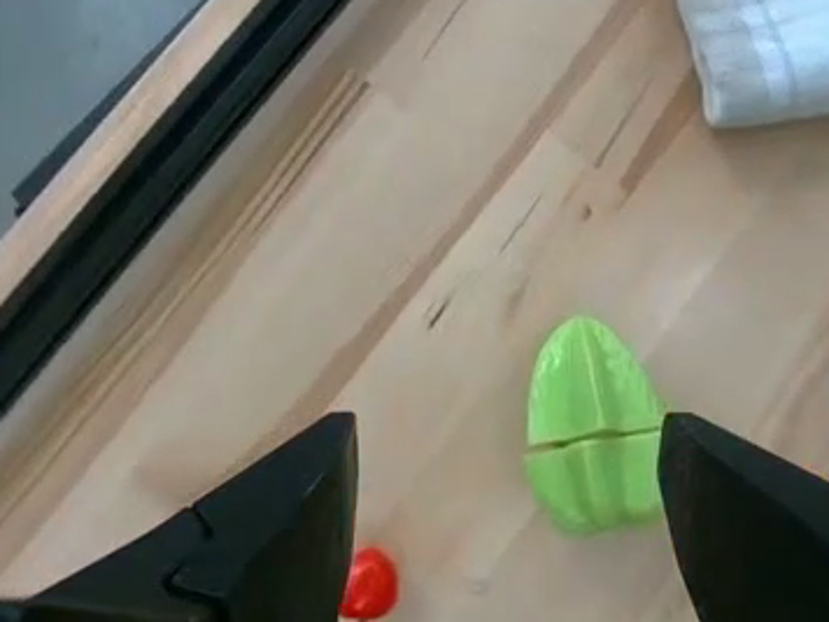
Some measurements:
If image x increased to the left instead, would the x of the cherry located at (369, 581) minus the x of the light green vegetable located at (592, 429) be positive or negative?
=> positive
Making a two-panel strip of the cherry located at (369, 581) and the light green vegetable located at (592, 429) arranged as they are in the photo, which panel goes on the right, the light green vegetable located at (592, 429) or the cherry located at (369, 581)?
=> the light green vegetable
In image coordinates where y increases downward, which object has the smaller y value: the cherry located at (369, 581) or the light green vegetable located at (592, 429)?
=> the light green vegetable
